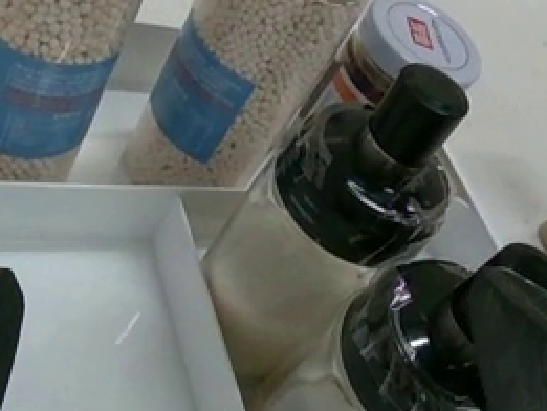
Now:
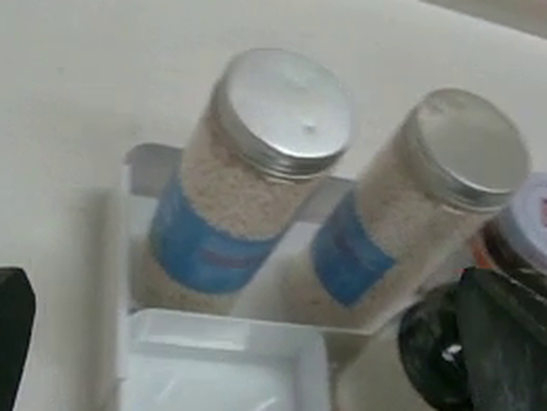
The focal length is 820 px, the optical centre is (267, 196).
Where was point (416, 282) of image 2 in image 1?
[281, 115]
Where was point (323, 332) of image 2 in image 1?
[181, 192]
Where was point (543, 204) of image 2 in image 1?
[409, 22]
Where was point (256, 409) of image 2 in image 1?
[112, 300]
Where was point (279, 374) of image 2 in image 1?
[135, 261]
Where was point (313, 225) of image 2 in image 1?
[147, 89]
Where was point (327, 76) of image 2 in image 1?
out of view
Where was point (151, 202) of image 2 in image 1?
out of view
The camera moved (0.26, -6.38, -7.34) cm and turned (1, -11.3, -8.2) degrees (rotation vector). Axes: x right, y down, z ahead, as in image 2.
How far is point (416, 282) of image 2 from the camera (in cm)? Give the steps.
Same point in image 1: (281, 115)
Lens distortion: small
Without the rotation = (281, 115) rotated by (-1, 11.3, 8.2) degrees = (456, 142)
Disparity in y = 142 − 282 = -140 px
Pixels from centre = 142 − 196 = -54 px
Depth = (focal length × move down − pixels from centre × move ahead) / disparity = (820 × (-6.38) − (-54) × (-7.34)) / (-140) = (-5231.6 − 396.36) / (-140) = -5627.96 / (-140) = 40.2 cm
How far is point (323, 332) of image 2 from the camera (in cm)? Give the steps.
Same point in image 1: (181, 192)
Lens distortion: small
Without the rotation = (181, 192) rotated by (-1, 11.3, 8.2) degrees = (343, 206)
Disparity in y = 206 − 332 = -126 px
Pixels from centre = 206 − 196 = 10 px
Depth = (focal length × move down − pixels from centre × move ahead) / disparity = (820 × (-6.38) − 10 × (-7.34)) / (-126) = (-5231.6 − (-73.4)) / (-126) = -5158.2 / (-126) = 40.9 cm
